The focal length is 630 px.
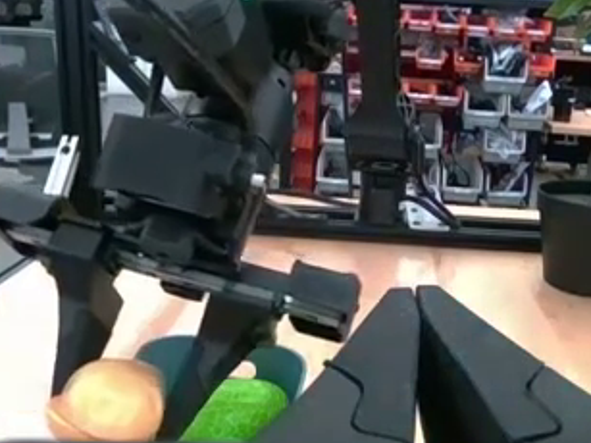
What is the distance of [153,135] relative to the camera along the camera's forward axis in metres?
0.258

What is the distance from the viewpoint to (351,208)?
78.6 cm

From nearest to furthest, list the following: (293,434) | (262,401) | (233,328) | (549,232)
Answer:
(293,434) → (233,328) → (262,401) → (549,232)

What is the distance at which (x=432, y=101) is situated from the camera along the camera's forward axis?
2094 millimetres

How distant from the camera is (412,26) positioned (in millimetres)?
2054

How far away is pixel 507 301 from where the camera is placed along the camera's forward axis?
0.582 m

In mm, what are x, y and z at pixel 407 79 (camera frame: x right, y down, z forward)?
(388, -490, 2120)

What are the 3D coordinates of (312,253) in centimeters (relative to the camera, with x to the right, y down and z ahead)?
(2.1, 3.4, 69.2)

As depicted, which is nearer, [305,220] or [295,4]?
[295,4]

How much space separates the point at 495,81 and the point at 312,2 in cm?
188.0

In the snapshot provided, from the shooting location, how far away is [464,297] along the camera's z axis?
0.590m

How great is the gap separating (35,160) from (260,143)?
2849 millimetres

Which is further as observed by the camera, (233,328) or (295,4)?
(295,4)

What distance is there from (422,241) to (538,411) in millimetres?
675

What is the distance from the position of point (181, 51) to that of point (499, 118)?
1940 millimetres

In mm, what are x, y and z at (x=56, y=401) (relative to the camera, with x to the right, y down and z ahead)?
(-98, 74, 269)

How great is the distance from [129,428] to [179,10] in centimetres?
17.3

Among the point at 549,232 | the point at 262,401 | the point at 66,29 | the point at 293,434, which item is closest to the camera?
the point at 293,434

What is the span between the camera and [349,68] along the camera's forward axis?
712 millimetres

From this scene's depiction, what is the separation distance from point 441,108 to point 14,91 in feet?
6.854

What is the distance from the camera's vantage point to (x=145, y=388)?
0.898 feet

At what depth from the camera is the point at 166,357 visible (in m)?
0.377

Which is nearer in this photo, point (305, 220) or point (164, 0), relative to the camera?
point (164, 0)
